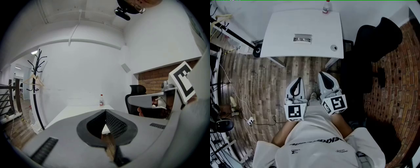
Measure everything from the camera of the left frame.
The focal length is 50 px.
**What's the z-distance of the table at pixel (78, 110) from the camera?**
670 mm

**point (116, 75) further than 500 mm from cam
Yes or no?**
yes

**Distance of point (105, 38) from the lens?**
1042 mm

